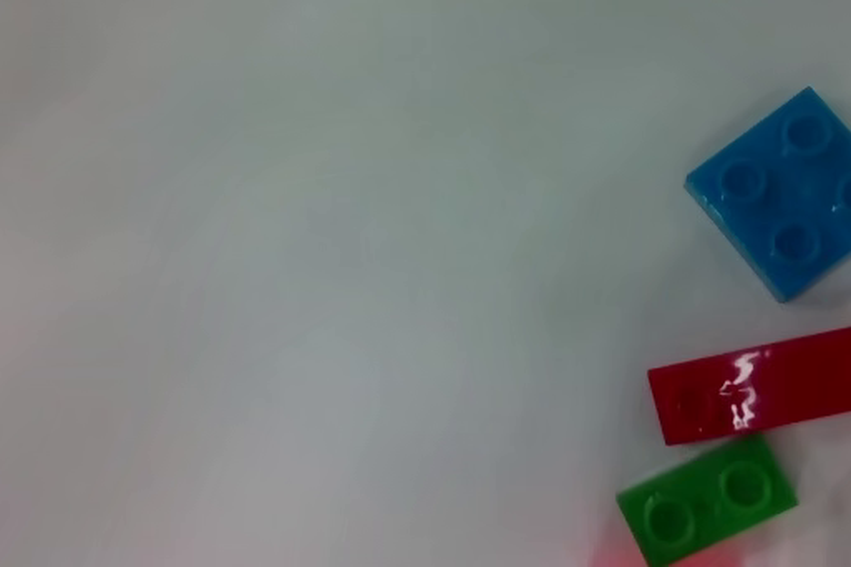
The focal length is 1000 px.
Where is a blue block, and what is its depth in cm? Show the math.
Position in the image: (800, 191)
Endpoints: (747, 131), (848, 254)
Span in the image = sqrt((848 - 747)^2 + (254 - 131)^2) = 159 px
True span ≈ 3.1 cm
Depth = focal length * true span / span in the image = 1000 * 3.1 / 159 = 19.5 cm
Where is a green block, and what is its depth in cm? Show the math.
Position in the image: (705, 498)
Endpoints: (634, 533), (780, 466)
Span in the image = sqrt((780 - 634)^2 + (533 - 466)^2) = 161 px
True span ≈ 3.1 cm
Depth = focal length * true span / span in the image = 1000 * 3.1 / 161 = 19.3 cm
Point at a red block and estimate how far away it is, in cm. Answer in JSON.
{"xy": [783, 380], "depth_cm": 19.6}
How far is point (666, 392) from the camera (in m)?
0.20
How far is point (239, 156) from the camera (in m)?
0.24
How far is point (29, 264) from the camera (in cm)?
24.0
